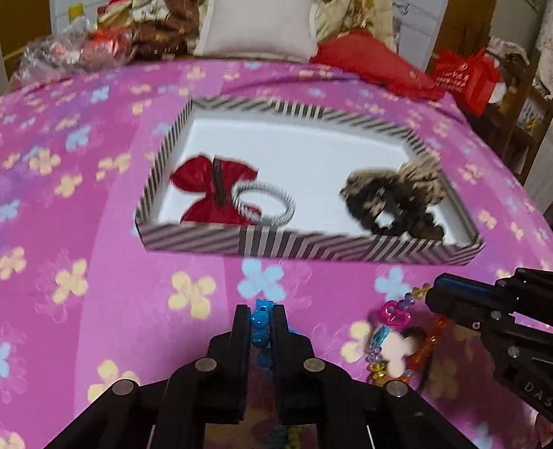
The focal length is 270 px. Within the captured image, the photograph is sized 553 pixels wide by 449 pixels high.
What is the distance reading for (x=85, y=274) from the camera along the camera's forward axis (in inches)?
6.83

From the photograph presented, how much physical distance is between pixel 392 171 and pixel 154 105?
0.335 meters

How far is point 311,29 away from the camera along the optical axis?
30.39 inches

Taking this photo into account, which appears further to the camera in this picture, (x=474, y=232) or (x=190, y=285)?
(x=474, y=232)

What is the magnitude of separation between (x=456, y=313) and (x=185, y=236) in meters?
0.185

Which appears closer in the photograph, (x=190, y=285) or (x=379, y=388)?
(x=379, y=388)

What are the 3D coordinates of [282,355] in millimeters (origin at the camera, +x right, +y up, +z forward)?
(2, -43, 81)

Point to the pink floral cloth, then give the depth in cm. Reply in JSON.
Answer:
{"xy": [43, 231], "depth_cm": 19.0}

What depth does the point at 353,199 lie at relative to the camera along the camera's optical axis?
0.844 feet

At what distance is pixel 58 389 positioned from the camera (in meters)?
0.110

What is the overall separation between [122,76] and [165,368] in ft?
2.026

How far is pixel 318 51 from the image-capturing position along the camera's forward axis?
2.514 ft

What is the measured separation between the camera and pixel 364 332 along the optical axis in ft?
0.595

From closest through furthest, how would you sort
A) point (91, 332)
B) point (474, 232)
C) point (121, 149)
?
point (91, 332) < point (474, 232) < point (121, 149)

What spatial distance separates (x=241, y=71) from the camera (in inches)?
19.37

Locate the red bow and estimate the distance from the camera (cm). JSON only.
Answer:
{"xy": [214, 192], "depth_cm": 22.9}

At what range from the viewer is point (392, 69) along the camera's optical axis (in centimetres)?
62.6

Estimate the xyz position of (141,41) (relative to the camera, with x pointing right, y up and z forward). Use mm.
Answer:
(-412, 592, 623)

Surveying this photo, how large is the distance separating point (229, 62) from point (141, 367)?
2.029 ft
